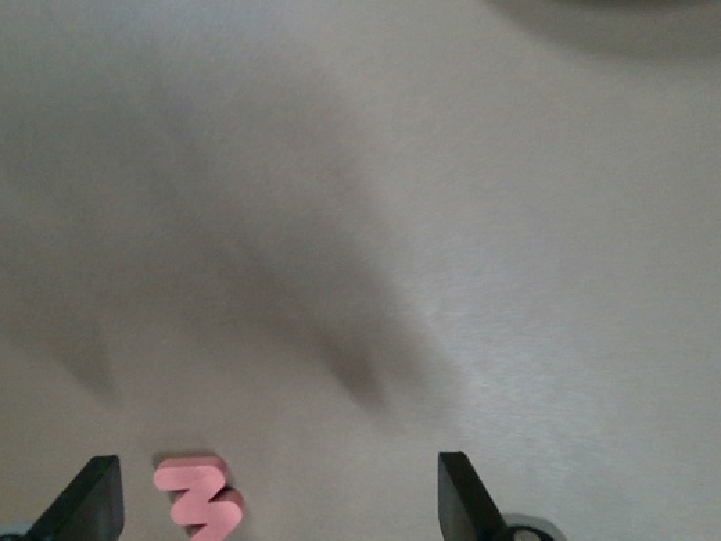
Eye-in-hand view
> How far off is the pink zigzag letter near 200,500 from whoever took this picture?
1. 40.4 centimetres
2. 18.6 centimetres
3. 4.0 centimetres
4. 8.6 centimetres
2
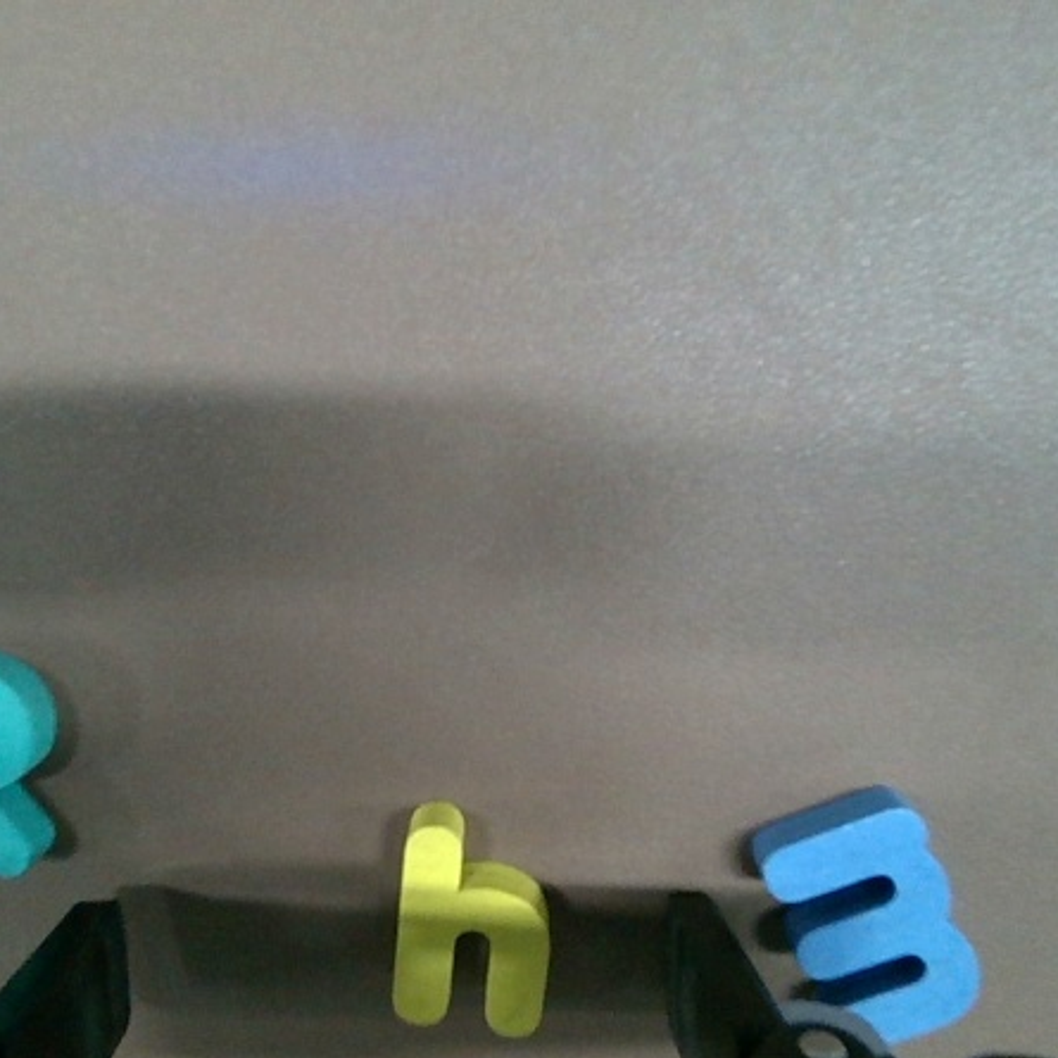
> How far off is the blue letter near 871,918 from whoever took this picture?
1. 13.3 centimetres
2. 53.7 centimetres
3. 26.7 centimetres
1
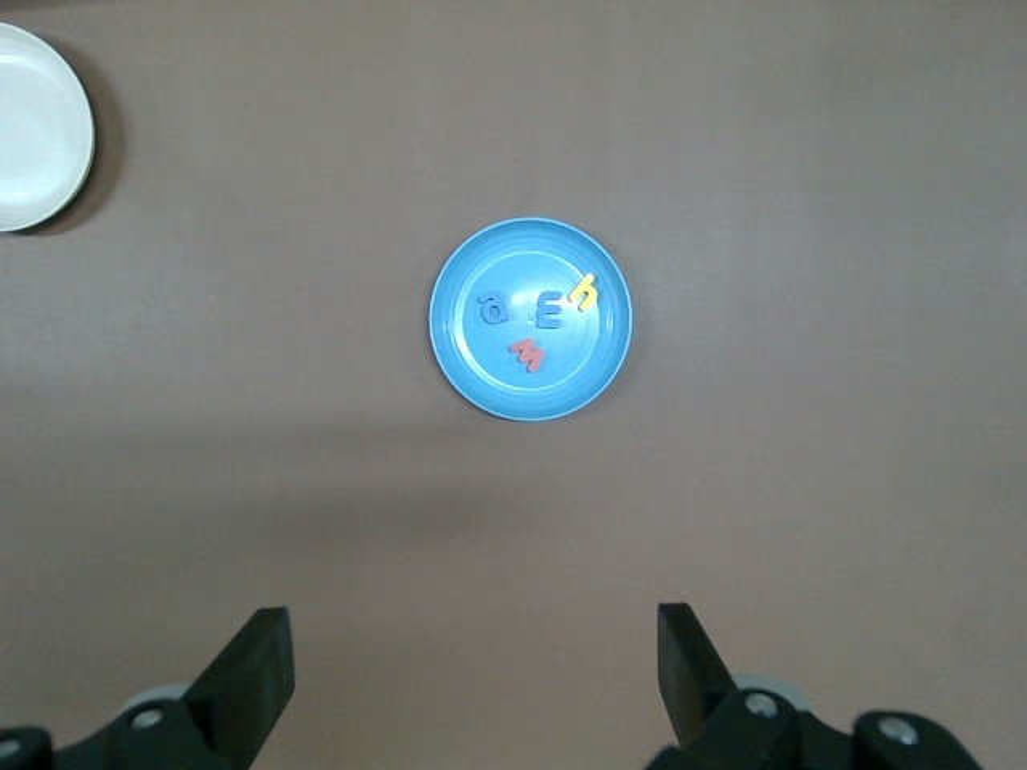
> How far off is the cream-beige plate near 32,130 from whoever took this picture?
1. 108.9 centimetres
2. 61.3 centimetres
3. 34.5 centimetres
2
